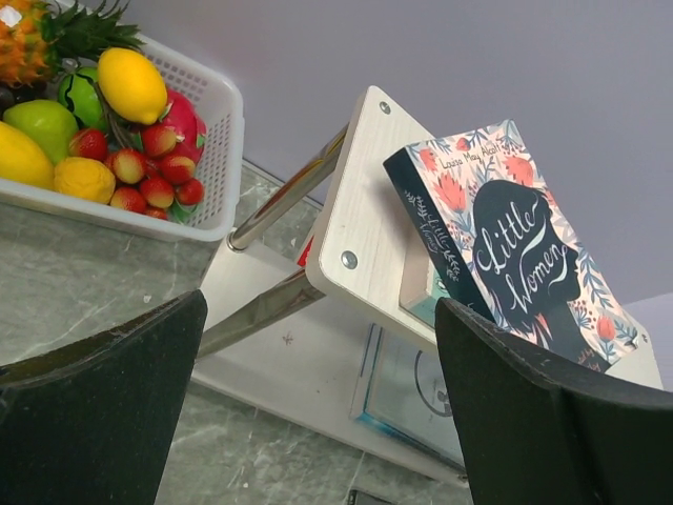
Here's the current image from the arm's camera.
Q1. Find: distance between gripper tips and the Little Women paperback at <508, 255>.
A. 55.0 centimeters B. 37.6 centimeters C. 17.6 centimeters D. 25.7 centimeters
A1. C. 17.6 centimeters

